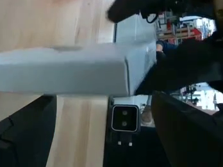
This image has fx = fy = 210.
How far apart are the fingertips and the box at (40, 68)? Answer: The gap is 4.2 centimeters.
